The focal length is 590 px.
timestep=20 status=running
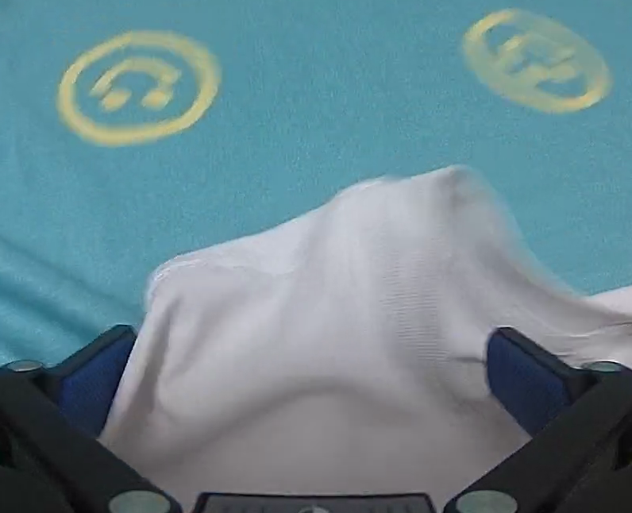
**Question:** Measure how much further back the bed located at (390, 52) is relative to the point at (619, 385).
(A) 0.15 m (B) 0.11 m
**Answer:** A

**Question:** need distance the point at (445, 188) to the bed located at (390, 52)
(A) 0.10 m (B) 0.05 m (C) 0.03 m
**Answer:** A

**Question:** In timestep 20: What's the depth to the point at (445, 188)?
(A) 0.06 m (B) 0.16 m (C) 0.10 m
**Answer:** B

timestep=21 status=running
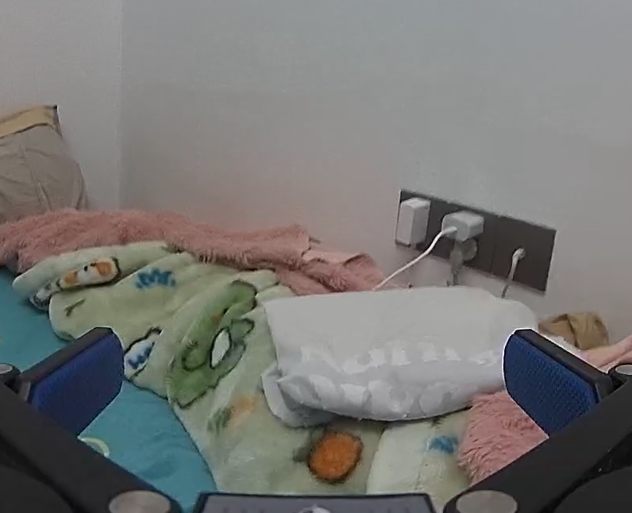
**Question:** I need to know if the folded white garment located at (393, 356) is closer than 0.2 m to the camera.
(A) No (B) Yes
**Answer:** A

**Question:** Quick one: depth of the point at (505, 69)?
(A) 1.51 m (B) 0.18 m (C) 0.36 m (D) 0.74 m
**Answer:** D

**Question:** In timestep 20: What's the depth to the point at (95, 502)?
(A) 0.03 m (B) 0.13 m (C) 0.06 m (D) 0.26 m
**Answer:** C

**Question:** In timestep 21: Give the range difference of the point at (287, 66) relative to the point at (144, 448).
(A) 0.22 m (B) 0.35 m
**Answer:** B

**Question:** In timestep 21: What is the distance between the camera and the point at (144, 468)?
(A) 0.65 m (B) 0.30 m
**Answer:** A

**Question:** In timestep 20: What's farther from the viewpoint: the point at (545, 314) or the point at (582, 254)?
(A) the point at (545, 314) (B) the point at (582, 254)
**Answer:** B

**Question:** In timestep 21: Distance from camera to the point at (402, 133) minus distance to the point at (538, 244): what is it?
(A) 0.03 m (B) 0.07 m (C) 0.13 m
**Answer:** C

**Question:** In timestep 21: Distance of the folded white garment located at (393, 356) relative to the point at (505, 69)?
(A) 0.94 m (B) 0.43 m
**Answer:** B

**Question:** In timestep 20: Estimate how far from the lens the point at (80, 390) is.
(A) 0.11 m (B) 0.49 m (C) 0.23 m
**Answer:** A

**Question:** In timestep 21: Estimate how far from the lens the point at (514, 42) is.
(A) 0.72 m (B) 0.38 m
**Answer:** A

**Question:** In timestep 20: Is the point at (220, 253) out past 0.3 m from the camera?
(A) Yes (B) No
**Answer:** B

